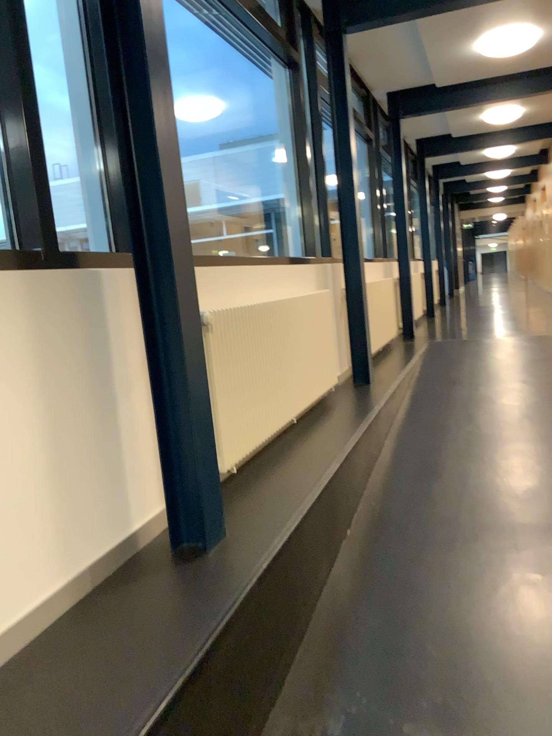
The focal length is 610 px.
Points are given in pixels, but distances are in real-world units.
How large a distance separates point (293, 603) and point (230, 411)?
3.07 feet

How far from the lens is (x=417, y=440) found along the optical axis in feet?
14.1

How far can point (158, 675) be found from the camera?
4.98 feet

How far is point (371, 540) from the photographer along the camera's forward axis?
10.0ft

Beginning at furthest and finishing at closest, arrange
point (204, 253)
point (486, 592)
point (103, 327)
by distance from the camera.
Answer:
point (204, 253), point (486, 592), point (103, 327)

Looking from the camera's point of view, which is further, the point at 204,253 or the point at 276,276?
the point at 276,276

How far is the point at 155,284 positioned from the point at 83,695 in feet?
4.22

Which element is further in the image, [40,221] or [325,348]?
[325,348]

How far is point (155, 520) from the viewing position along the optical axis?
2.43m

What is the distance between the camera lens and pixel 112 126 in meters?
2.38

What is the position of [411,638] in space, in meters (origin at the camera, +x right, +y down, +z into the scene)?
(0.52, 1.06, 2.31)

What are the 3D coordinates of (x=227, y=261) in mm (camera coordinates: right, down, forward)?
(-252, -520, 3225)

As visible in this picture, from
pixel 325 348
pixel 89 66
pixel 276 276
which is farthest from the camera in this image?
pixel 325 348

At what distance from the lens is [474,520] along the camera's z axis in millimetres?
3117

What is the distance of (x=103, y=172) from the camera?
242cm

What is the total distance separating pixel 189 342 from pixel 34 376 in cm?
56

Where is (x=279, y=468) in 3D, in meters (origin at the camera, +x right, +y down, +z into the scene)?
(0.02, 0.55, 3.10)

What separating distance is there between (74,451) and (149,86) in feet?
4.00

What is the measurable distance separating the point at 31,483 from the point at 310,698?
1.18 meters

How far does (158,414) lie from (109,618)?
2.28 feet

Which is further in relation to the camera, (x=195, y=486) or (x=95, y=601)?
(x=195, y=486)

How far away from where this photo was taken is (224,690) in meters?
1.70

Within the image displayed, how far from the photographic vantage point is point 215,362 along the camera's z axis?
278cm
